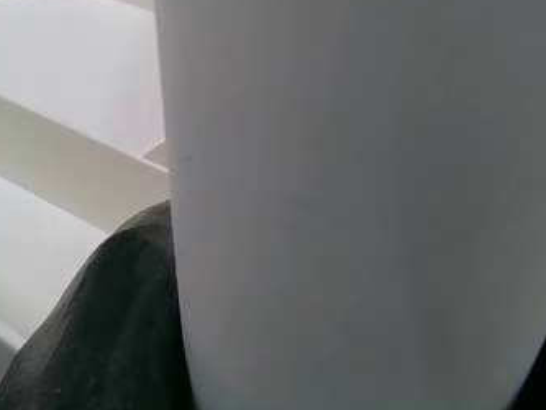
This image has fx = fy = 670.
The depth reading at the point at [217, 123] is 5.2 cm.
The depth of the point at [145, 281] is 6.4 cm.
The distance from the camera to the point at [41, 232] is 14.5 cm.
